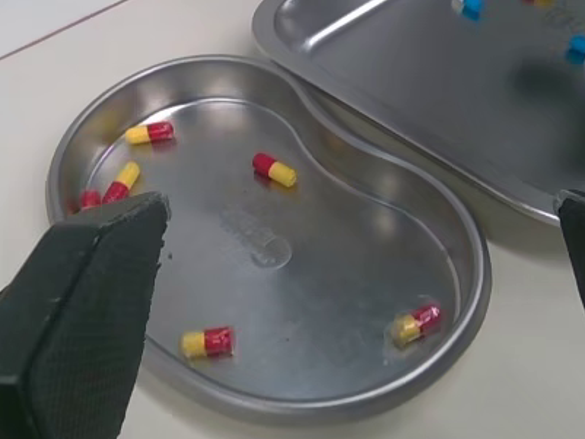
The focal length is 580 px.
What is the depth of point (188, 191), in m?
0.236
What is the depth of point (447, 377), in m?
0.173
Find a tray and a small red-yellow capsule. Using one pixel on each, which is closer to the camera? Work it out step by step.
Tray: at (310, 266), depth ~ 20.8 cm
Small red-yellow capsule: at (213, 340), depth ~ 18.2 cm
Comparison: 18.2 < 20.8
Answer: small red-yellow capsule
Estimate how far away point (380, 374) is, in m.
0.173
